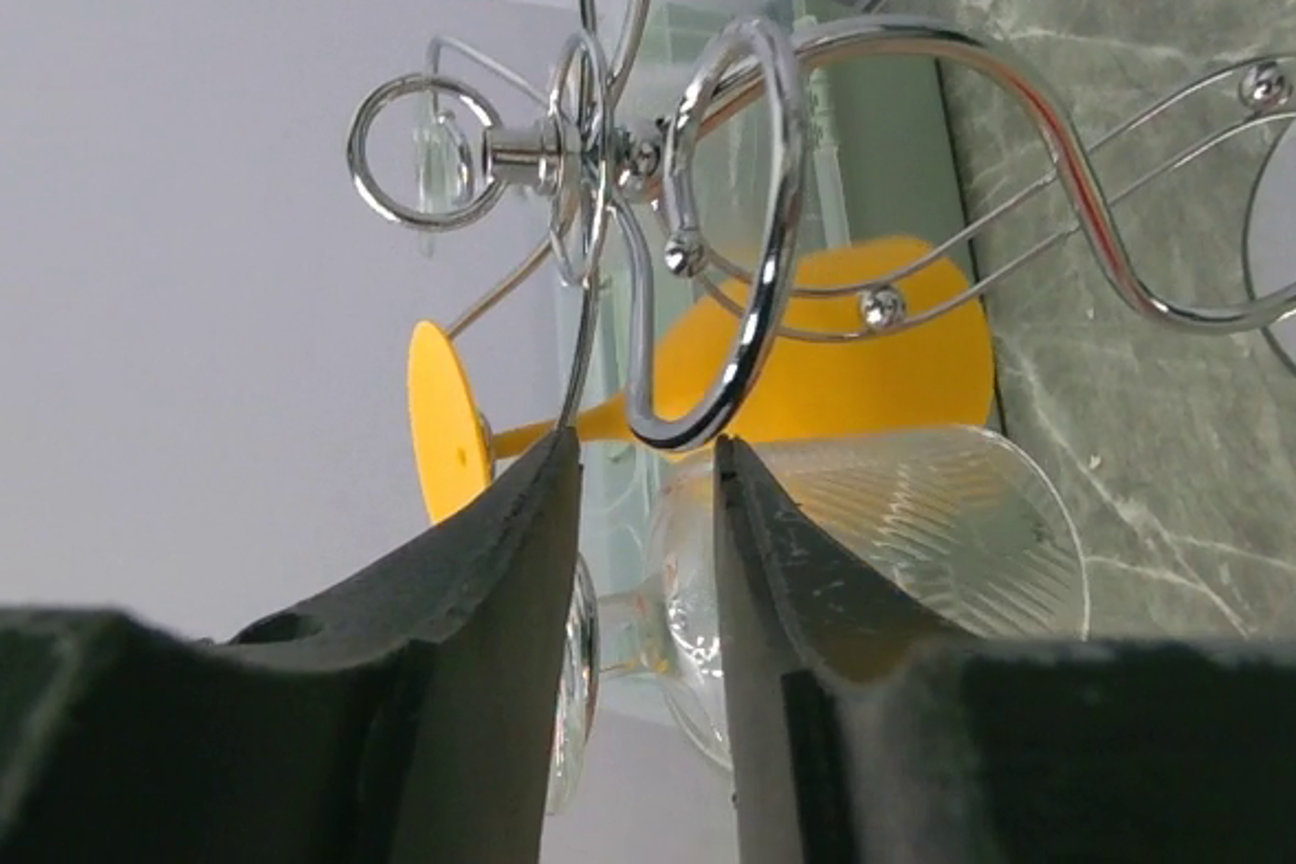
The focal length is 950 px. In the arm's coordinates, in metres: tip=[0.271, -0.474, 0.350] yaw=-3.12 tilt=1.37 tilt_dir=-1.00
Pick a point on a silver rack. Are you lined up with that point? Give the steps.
Silver rack: at (606, 170)
Going straight down, the gripper lands: right of the image
Offset right in the image: about -0.058 m
Offset up in the image: about 0.062 m
Image right, in the arm's axes = (cos(yaw), sin(yaw)) = (cos(-3.12), sin(-3.12)) = (-1.000, -0.022)
Image up, in the arm's axes = (-sin(yaw), cos(yaw)) = (0.022, -1.000)
Move = offset right * image right + offset up * image up = -0.058 * (-1.000, -0.022) + 0.062 * (0.022, -1.000) = (0.059, -0.061) m
Goal = tip + move = (0.271, -0.474) + (0.059, -0.061) = (0.330, -0.535) m
Length of the move = sqrt(0.059^2 + (-0.061)^2) = 0.085 m
Lined up (within 0.02 m)? 0.085 >= 0.02, so no
